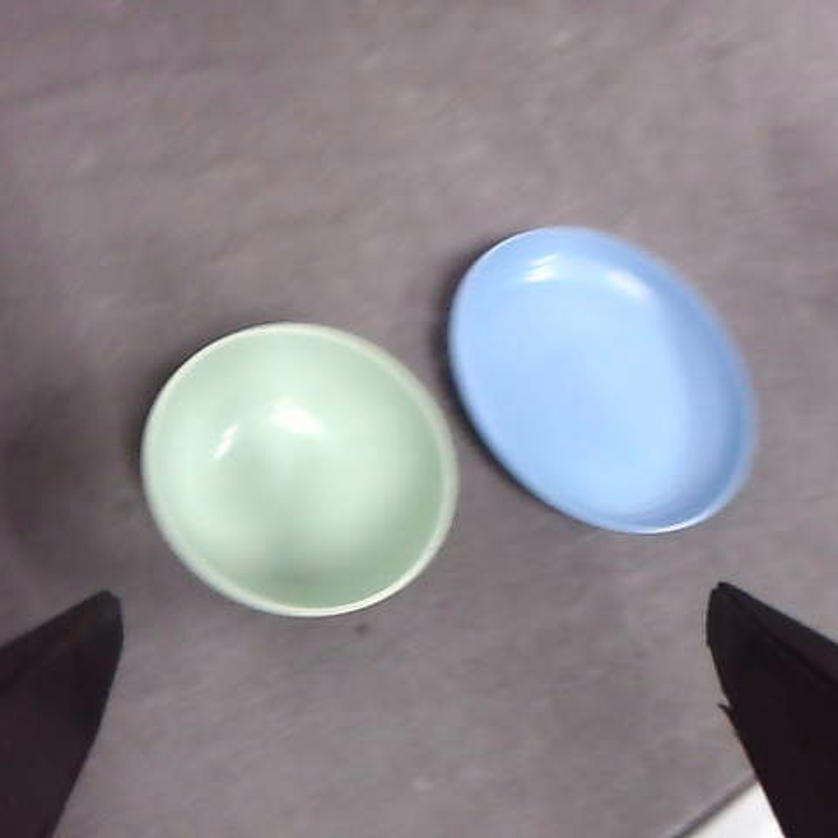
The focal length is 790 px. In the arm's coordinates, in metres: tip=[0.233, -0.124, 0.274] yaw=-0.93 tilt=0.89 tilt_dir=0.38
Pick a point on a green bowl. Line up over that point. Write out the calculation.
Green bowl: at (302, 479)
Going straight down, the gripper lands at: (241, 762)
Offset right in the picture ≈ 0.016 m
Offset up in the picture ≈ 0.128 m
Picture right, in the arm's axes = (cos(yaw), sin(yaw)) = (cos(-0.93), sin(-0.93)) = (0.598, -0.802)
Picture up, in the arm's axes = (-sin(yaw), cos(yaw)) = (0.802, 0.598)
Move = offset right × picture right + offset up × picture up = 0.016 × (0.598, -0.802) + 0.128 × (0.802, 0.598) = (0.112, 0.064) m
New position = tip + move = (0.233, -0.124) + (0.112, 0.064) = (0.345, -0.060) m
Length of the move = √(0.112² + 0.064²) = 0.129 m
Already lined up (within 0.02 m)? 0.129 ≥ 0.02, so no
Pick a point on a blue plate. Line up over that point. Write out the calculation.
Blue plate: at (604, 383)
Going straight down, the gripper lands at: (241, 762)
Offset right in the picture ≈ 0.199 m
Offset up in the picture ≈ 0.218 m
Picture right, in the arm's axes = (cos(yaw), sin(yaw)) = (cos(-0.93), sin(-0.93)) = (0.598, -0.802)
Picture up, in the arm's axes = (-sin(yaw), cos(yaw)) = (0.802, 0.598)
Move = offset right × picture right + offset up × picture up = 0.199 × (0.598, -0.802) + 0.218 × (0.802, 0.598) = (0.294, -0.029) m
New position = tip + move = (0.233, -0.124) + (0.294, -0.029) = (0.527, -0.153) m
Length of the move = √(0.294² + (-0.029)²) = 0.295 m
Already lined up (within 0.02 m)? 0.295 ≥ 0.02, so no
